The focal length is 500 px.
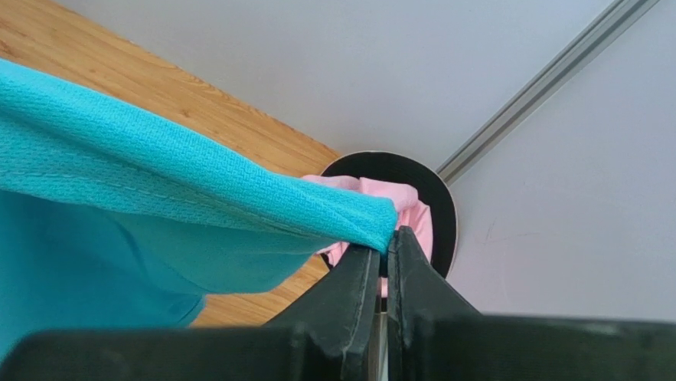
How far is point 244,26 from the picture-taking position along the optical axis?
78.7 centimetres

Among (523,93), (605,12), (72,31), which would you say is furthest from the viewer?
(72,31)

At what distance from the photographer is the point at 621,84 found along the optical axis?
584 millimetres

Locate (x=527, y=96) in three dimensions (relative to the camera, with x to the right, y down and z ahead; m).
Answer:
(0.299, -0.147, 0.746)

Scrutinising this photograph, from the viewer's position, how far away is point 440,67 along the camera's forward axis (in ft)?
2.495

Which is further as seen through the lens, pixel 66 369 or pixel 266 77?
pixel 266 77

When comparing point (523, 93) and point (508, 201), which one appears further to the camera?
point (523, 93)

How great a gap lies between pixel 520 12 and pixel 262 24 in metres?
0.390

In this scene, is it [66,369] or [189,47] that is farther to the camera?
[189,47]

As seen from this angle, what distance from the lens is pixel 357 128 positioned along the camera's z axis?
2.937ft

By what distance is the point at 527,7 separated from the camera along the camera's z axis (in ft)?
2.156

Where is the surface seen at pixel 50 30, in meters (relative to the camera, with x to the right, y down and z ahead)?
(-0.448, -0.252, 0.803)

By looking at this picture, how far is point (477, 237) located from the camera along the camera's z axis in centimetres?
74.6

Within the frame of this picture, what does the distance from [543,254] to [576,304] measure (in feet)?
0.310

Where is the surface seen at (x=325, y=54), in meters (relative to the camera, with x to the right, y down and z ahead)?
(-0.018, -0.218, 0.792)

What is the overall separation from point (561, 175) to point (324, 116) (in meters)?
0.432

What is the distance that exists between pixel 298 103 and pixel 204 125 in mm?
162

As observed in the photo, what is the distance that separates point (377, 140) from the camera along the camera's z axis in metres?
0.908

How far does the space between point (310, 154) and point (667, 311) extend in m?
0.631

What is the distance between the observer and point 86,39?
0.822 m

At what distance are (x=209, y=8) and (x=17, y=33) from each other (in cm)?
28.4

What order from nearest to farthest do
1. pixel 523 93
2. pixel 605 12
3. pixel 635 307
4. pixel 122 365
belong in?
pixel 122 365 < pixel 635 307 < pixel 605 12 < pixel 523 93

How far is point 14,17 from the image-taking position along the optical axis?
0.786 meters
